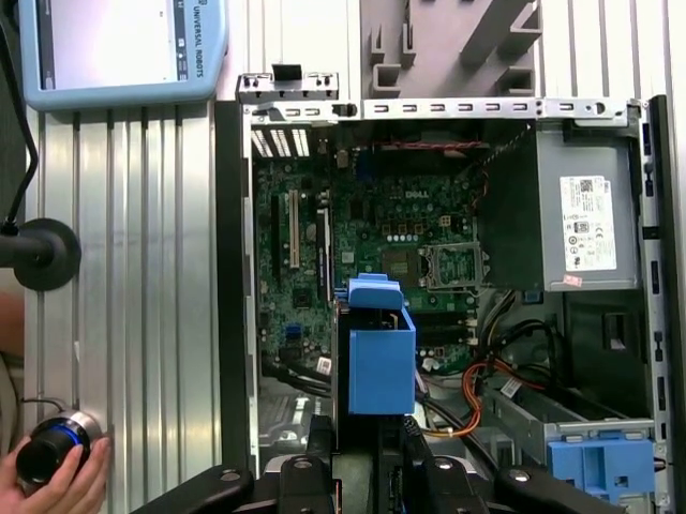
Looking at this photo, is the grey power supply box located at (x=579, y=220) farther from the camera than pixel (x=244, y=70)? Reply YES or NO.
NO
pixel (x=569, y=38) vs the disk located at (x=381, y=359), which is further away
pixel (x=569, y=38)
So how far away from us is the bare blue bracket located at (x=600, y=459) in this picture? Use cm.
32.6 centimeters
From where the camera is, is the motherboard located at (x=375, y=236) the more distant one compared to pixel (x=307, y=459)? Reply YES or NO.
YES
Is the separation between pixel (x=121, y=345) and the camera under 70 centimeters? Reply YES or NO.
YES
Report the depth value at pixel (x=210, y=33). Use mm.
463 millimeters
